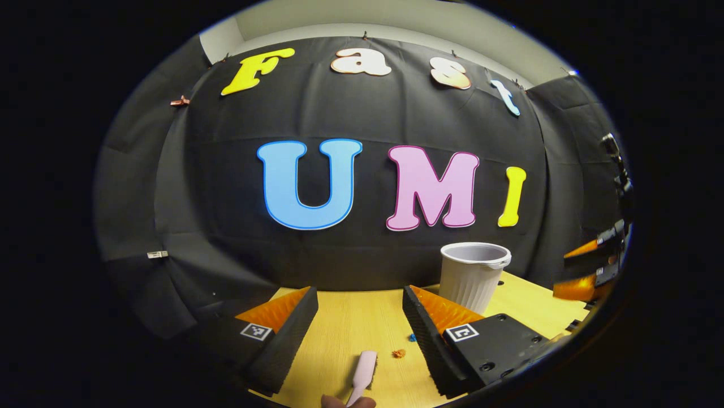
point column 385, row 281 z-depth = 563mm
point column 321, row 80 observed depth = 473mm
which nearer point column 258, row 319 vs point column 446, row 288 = Point column 258, row 319
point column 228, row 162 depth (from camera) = 453mm
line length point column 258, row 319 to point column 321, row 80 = 707mm
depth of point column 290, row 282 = 537mm
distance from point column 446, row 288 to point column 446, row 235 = 218mm
